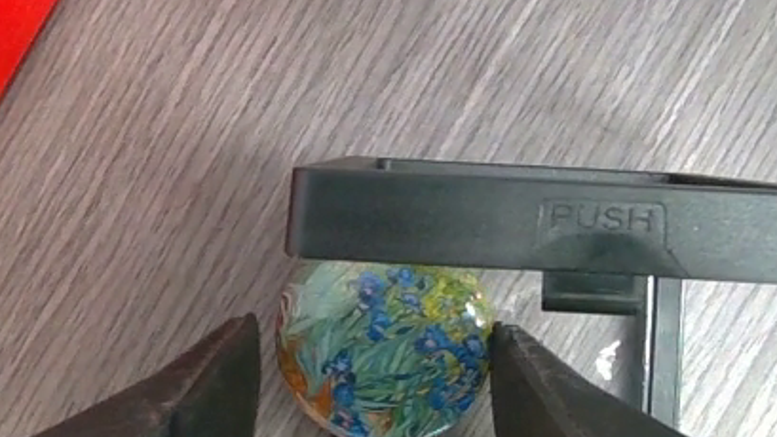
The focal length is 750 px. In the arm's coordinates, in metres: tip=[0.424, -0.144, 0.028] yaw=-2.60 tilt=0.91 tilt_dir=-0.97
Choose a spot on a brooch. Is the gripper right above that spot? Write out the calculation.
Brooch: pixel (384, 352)
Spot straight below the gripper: (372, 345)
Error right in the picture ~ 0.004 m
Error up in the picture ~ 0.000 m
Picture right, in the arm's axes = (cos(yaw), sin(yaw)) = (cos(-2.60), sin(-2.60)) = (-0.857, -0.516)
Picture up, in the arm's axes = (-sin(yaw), cos(yaw)) = (0.516, -0.857)
Move = error right * picture right + error up * picture up = 0.004 * (-0.857, -0.516) + 0.000 * (0.516, -0.857) = (-0.003, -0.002) m
Goal = tip + move = (0.424, -0.144) + (-0.003, -0.002) = (0.421, -0.146) m
Length of the move = sqrt((-0.003)**2 + (-0.002)**2) = 0.004 m
Lined up (within 0.02 m)? 0.004 < 0.02, so yes
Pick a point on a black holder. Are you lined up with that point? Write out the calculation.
Black holder: pixel (612, 225)
Spot straight below the gripper: (372, 345)
Error right in the picture ~ 0.032 m
Error up in the picture ~ 0.019 m
Picture right, in the arm's axes = (cos(yaw), sin(yaw)) = (cos(-2.60), sin(-2.60)) = (-0.857, -0.516)
Picture up, in the arm's axes = (-sin(yaw), cos(yaw)) = (0.516, -0.857)
Move = error right * picture right + error up * picture up = 0.032 * (-0.857, -0.516) + 0.019 * (0.516, -0.857) = (-0.018, -0.033) m
Goal = tip + move = (0.424, -0.144) + (-0.018, -0.033) = (0.406, -0.177) m
Length of the move = sqrt((-0.018)**2 + (-0.033)**2) = 0.038 m
Lined up (within 0.02 m)? 0.038 >= 0.02, so no
